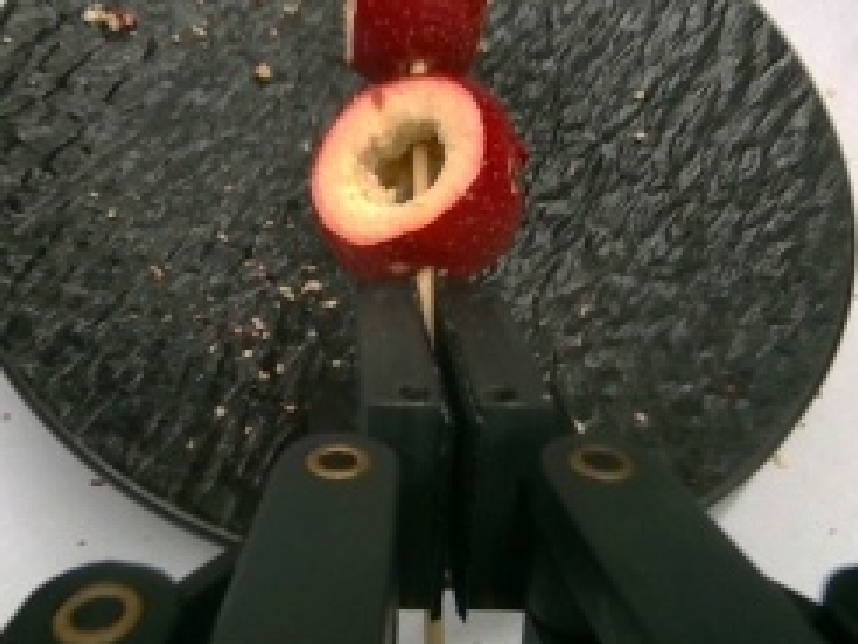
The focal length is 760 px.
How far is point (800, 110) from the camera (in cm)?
18.9
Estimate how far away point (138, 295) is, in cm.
16.2
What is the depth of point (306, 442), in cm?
7.5
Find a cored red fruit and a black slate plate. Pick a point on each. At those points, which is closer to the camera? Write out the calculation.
Cored red fruit: at (393, 232), depth ≈ 9.8 cm
Black slate plate: at (159, 288), depth ≈ 16.4 cm
Comparison: 9.8 < 16.4
Closer to the camera: cored red fruit
